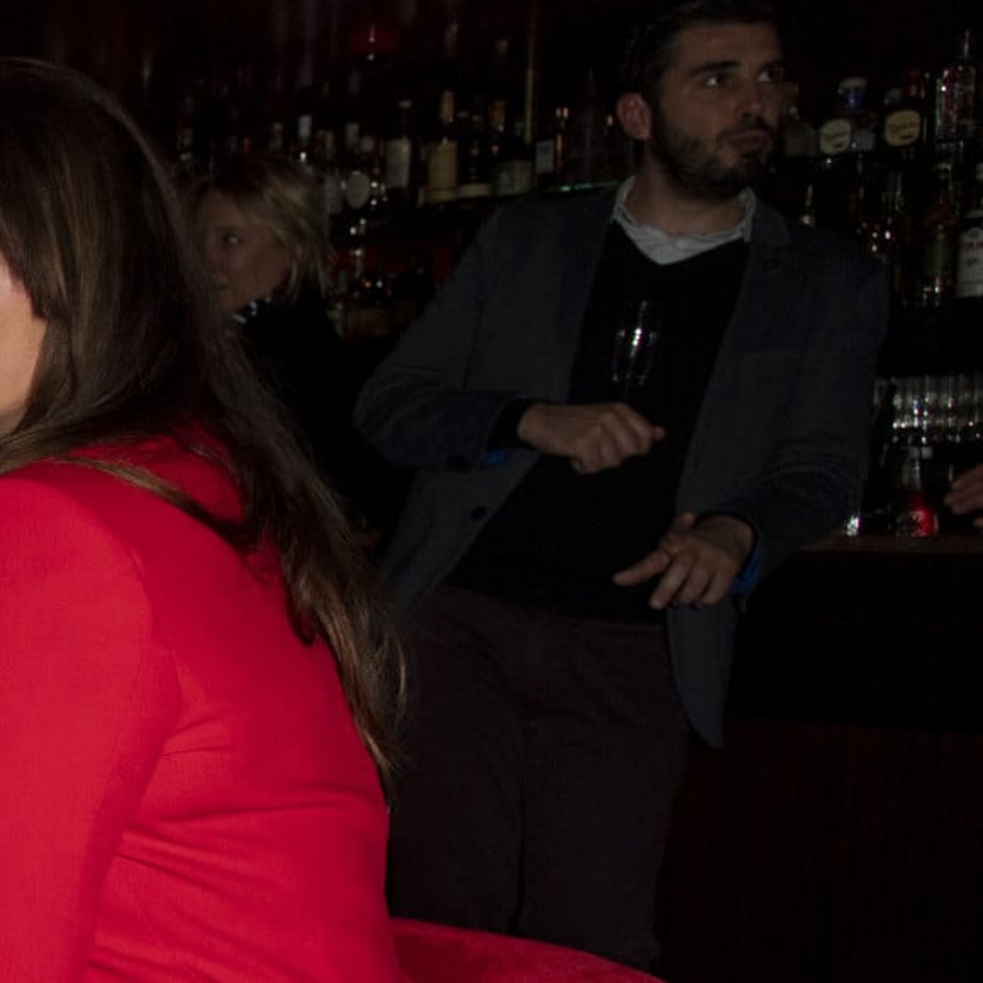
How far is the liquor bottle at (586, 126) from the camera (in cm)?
330.3
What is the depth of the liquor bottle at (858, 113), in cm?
301.4
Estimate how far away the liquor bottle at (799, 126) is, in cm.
303.5
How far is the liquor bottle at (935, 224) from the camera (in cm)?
286.5
